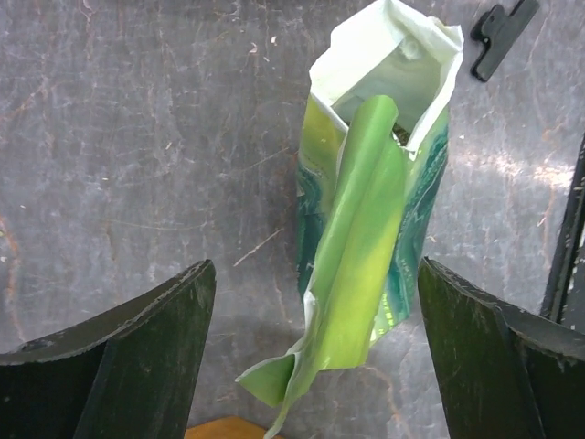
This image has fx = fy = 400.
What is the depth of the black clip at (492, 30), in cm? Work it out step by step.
Actual span ≈ 4.4 cm
Opposite edges: (479, 20), (512, 44)
Span in pixels = √((512 − 479)² + (44 − 20)²) = 41 px
Distance from the camera = focal length × actual span ÷ span in pixels = 400 × 4.4 ÷ 41 = 42.9 cm
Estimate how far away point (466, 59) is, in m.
0.427
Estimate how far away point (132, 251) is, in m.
0.449
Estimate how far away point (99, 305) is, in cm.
45.1
